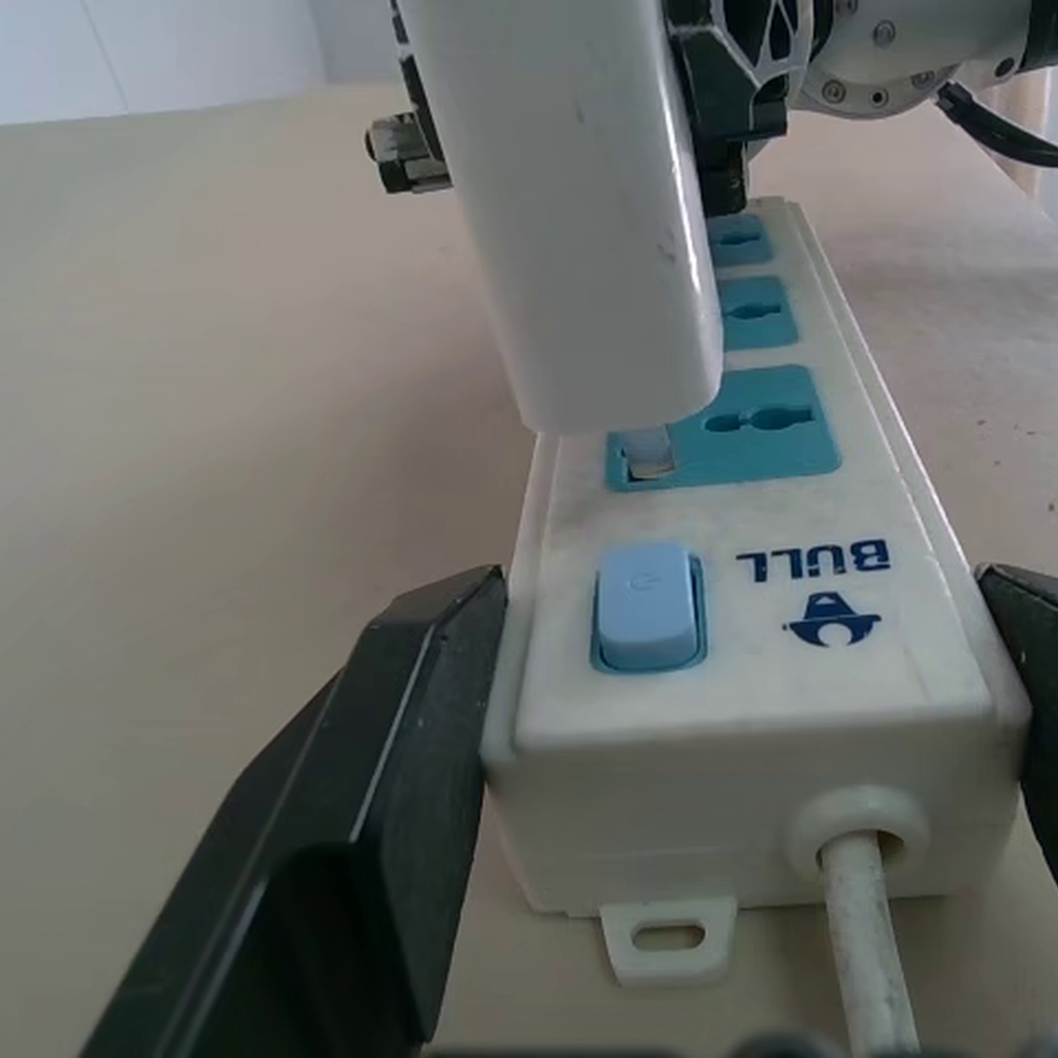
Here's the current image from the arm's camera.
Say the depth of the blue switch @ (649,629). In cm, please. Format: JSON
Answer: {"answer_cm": 9.1}
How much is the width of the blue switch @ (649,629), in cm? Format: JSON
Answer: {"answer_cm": 1.1}
